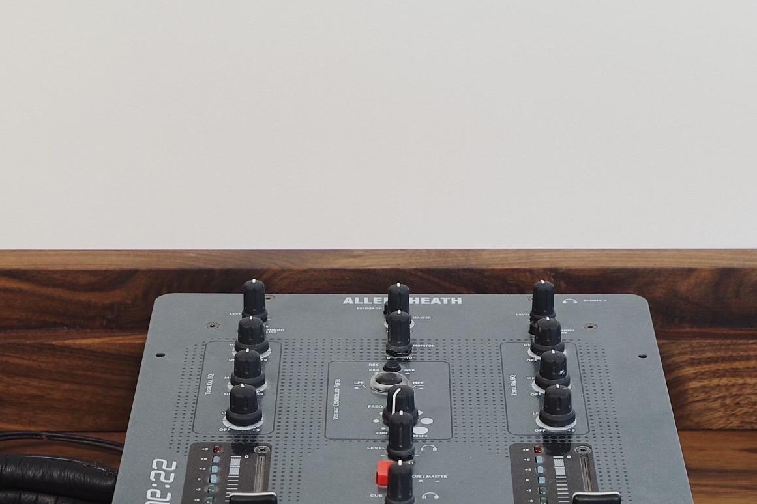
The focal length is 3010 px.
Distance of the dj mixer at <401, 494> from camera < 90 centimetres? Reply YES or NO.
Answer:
NO.
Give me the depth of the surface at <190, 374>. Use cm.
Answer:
144.6 centimetres.
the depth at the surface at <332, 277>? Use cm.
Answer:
156.4 centimetres.
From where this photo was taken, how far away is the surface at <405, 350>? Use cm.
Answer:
145.9 centimetres.
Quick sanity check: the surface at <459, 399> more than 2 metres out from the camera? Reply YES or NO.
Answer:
NO.
